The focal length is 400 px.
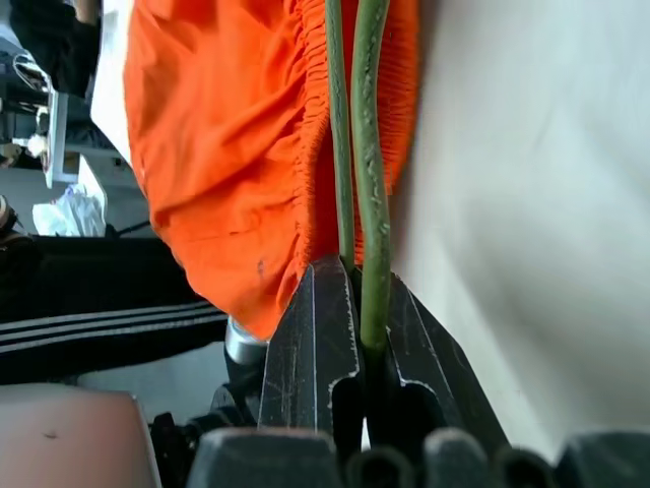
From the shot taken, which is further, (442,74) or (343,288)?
(442,74)

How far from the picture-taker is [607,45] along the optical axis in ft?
0.293

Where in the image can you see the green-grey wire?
(372, 151)

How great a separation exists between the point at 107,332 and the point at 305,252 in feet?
2.443

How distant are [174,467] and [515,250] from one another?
0.310m

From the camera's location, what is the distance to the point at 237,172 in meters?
0.206

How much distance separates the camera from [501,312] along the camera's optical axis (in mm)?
113

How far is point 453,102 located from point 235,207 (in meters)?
0.130

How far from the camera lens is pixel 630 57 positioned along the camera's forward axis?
0.086 m

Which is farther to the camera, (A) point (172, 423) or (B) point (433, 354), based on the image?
(A) point (172, 423)

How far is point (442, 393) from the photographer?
0.058 meters

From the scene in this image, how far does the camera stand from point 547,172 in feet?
0.330

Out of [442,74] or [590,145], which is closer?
[590,145]

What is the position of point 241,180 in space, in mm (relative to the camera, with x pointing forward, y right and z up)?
(209, -43, 31)

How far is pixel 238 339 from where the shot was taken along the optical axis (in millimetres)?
444

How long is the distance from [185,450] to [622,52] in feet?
1.180

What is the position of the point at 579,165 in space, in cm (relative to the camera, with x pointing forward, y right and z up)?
(9.5, 6.1, 1.8)

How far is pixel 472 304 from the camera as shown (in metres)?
0.120
